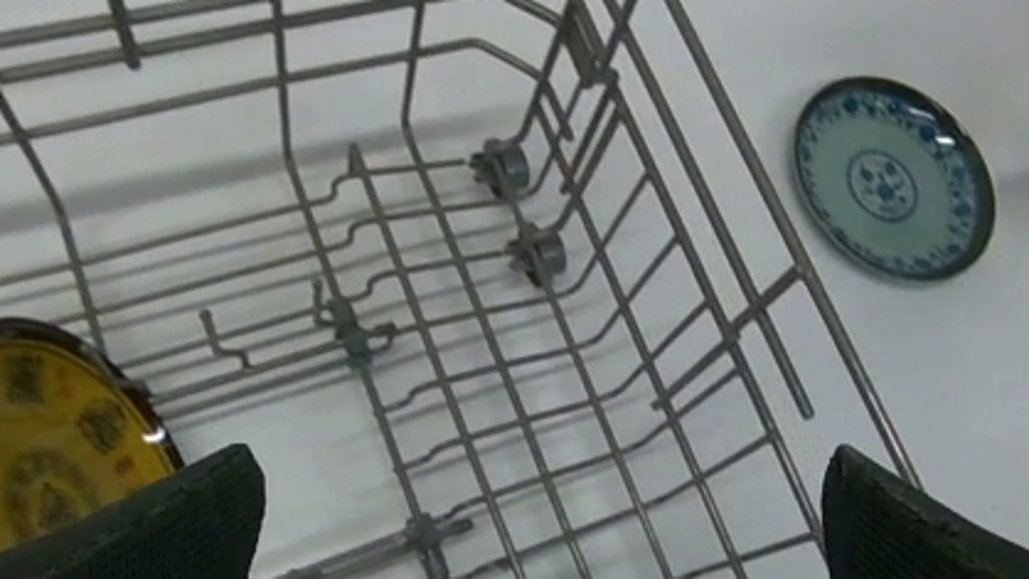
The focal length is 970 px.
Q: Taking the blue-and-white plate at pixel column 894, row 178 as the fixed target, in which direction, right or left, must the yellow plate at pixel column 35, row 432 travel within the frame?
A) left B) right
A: B)
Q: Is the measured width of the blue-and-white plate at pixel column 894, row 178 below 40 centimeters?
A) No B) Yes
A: B)
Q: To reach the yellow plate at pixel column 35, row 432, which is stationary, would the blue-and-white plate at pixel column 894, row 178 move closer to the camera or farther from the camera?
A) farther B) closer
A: B)
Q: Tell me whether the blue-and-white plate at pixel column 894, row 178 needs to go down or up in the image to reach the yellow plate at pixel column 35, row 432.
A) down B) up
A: A)
